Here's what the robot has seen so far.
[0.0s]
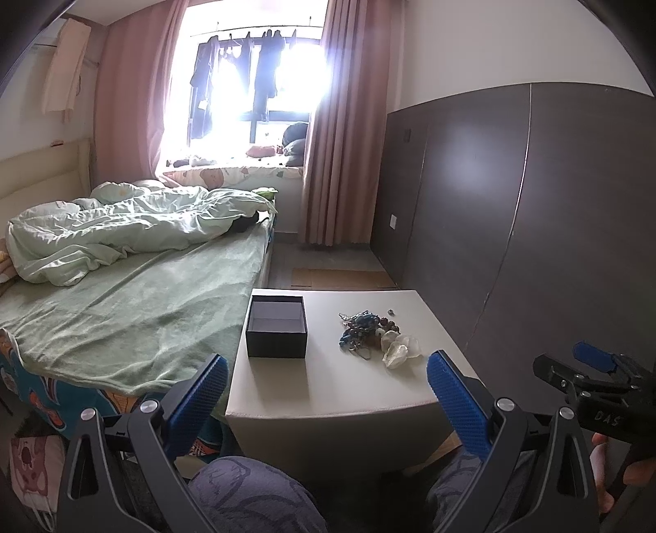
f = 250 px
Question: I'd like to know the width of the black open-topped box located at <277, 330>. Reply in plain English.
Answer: From the image, the width of the black open-topped box located at <277, 330> is estimated at 10.7 cm.

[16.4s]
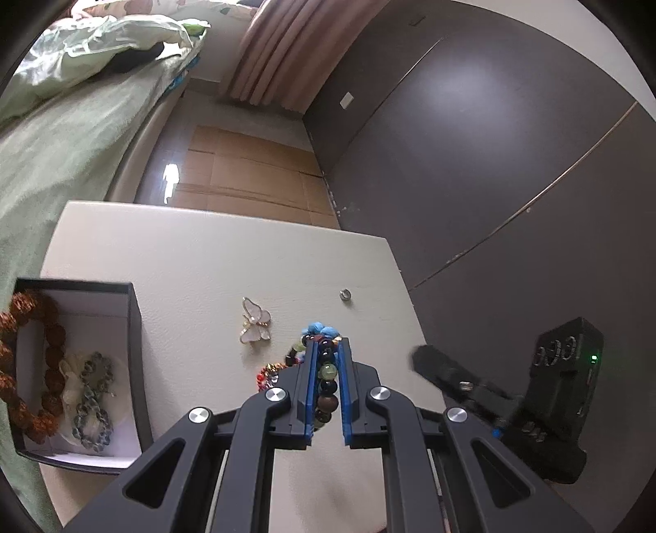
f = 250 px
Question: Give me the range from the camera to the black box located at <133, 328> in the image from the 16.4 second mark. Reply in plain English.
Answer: The distance from the camera to the black box located at <133, 328> in the image from the 16.4 second mark is 12.4 cm.

